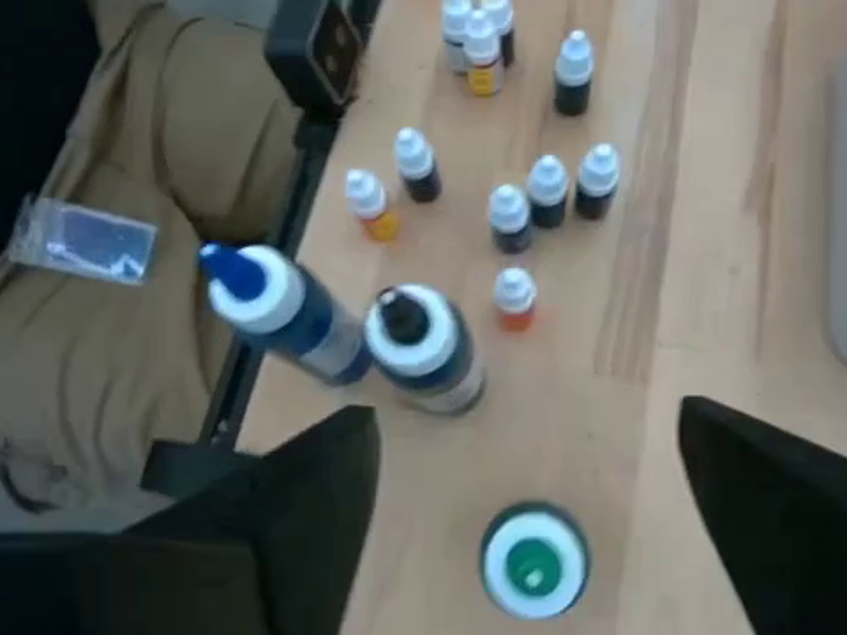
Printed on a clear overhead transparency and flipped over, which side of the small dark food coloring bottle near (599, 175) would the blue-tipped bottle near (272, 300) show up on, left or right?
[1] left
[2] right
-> [2]
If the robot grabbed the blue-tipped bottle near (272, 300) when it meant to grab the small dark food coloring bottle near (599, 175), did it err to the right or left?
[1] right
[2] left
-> [2]
